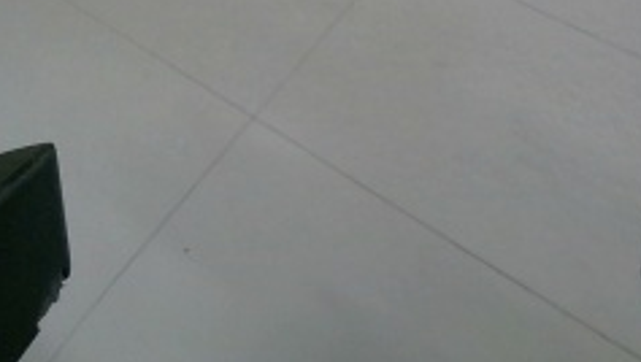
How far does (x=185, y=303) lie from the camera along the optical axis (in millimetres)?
176

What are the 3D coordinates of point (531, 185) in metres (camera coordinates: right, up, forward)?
(0.065, -0.001, 0.185)

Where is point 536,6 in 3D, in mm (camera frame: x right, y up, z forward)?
(78, 63, 211)

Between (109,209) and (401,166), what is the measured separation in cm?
9.5

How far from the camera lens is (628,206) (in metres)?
0.18

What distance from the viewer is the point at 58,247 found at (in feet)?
0.30

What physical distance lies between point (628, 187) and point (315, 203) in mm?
96

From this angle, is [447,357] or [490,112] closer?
[447,357]

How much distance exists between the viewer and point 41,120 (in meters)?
0.20

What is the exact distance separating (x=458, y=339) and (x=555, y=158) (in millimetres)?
65

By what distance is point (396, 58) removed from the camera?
20.5 centimetres

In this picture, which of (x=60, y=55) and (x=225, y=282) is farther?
(x=60, y=55)

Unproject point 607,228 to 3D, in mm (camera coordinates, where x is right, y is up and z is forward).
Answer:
(85, -14, 179)

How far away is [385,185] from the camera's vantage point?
7.37 inches

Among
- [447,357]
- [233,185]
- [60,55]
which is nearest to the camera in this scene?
[447,357]

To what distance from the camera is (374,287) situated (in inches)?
6.89

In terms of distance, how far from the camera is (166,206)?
0.19 meters

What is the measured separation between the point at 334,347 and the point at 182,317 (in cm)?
4.5

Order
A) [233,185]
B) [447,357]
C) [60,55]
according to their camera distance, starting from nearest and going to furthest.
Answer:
[447,357], [233,185], [60,55]

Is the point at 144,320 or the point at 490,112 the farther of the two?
the point at 490,112

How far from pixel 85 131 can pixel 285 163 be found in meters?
0.07

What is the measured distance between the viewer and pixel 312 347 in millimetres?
170

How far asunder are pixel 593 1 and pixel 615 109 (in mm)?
45
